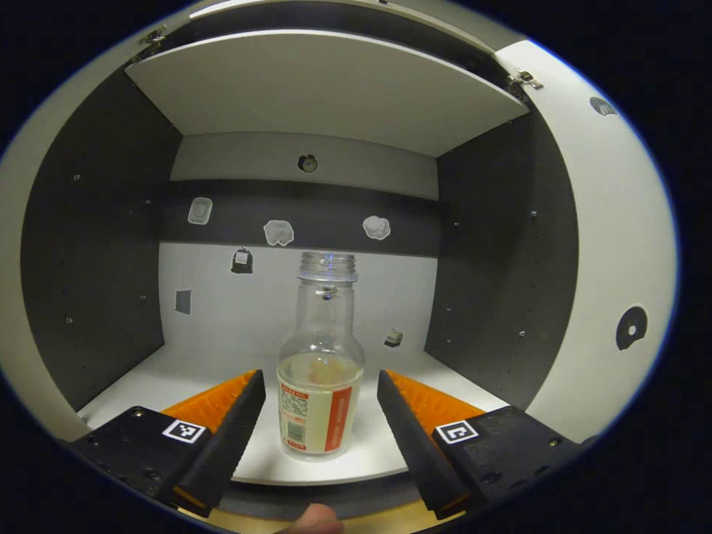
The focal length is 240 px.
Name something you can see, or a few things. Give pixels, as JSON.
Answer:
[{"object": "clear glass bottle", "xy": [320, 371]}]

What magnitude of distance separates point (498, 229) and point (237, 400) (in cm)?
34.2

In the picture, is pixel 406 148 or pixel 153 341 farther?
pixel 406 148

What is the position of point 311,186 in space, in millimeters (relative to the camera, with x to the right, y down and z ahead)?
(-66, -143, 346)

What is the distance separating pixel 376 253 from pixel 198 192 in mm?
308

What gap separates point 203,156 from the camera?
0.29 m

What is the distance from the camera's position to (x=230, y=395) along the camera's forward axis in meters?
0.10

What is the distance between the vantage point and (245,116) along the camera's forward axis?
0.874ft

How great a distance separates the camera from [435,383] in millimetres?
295

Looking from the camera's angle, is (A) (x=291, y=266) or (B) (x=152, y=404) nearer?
(B) (x=152, y=404)

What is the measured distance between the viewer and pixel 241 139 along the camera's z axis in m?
0.31

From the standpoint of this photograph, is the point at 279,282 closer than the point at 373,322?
Yes

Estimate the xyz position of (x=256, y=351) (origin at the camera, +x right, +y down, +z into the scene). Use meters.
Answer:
(-0.156, 0.156, 0.333)

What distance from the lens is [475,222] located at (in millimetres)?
324

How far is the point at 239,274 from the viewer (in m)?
0.32

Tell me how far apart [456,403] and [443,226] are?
14.15 inches

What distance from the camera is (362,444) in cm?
16.4

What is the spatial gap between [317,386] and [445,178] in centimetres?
42.3
